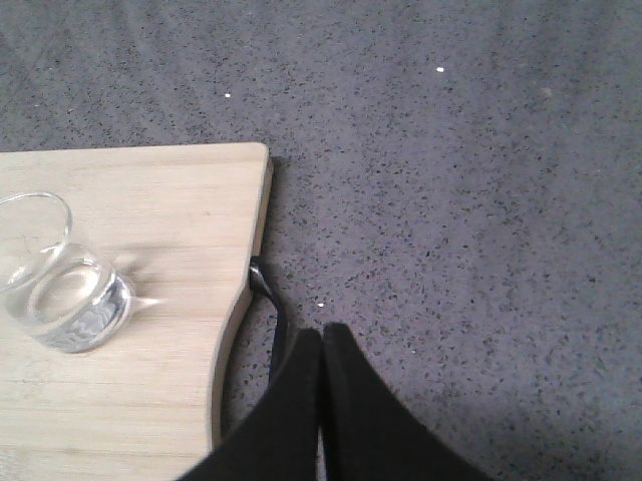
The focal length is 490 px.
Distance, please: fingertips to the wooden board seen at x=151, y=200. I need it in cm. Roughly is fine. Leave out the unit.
19
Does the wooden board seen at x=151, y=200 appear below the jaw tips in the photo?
no
